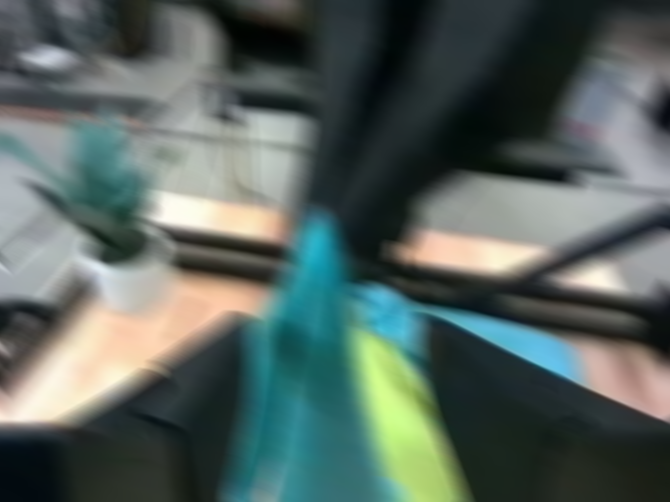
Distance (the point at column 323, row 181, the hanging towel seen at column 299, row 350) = 4 centimetres.
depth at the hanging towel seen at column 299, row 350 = 11 centimetres.
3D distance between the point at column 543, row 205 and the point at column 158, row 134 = 233 centimetres.
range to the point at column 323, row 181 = 11 centimetres.
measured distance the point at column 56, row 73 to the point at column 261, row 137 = 198 centimetres.
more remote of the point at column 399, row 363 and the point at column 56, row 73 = The point at column 56, row 73.
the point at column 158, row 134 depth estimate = 287 centimetres.
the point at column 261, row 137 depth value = 302 centimetres.
